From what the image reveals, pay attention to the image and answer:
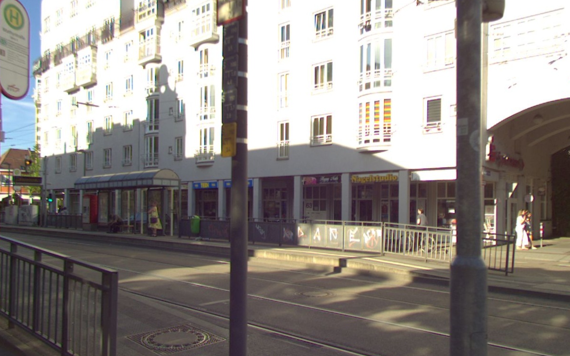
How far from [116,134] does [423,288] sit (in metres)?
35.4

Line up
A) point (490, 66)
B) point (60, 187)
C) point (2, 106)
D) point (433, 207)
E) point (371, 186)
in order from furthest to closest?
1. point (60, 187)
2. point (371, 186)
3. point (433, 207)
4. point (2, 106)
5. point (490, 66)

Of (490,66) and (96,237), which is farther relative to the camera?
(96,237)

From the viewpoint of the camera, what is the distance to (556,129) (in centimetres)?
2345

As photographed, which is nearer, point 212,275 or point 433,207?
point 212,275

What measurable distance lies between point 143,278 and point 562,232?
2622cm

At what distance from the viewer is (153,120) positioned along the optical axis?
119ft

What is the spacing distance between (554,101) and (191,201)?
2275cm

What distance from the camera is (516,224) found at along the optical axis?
1910cm

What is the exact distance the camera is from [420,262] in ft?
50.6

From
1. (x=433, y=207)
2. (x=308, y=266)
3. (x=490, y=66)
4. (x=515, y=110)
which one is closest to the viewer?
(x=490, y=66)

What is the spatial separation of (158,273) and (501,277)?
319 inches

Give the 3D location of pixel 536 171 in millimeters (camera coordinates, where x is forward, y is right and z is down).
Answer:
(25543, 13773, -360)

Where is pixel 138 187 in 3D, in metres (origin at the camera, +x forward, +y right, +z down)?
(20.87, -6.39, 0.41)

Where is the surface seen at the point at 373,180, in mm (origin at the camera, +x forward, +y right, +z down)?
(23021, 4336, 142)

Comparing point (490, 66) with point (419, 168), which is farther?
point (419, 168)

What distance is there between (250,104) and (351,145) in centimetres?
2137

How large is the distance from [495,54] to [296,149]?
964 inches

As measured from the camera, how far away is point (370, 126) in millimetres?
22686

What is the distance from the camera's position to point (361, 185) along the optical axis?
25125 mm

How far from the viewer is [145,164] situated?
36.7m

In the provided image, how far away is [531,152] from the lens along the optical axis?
2497 centimetres

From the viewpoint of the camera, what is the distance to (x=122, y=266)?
13.1 m
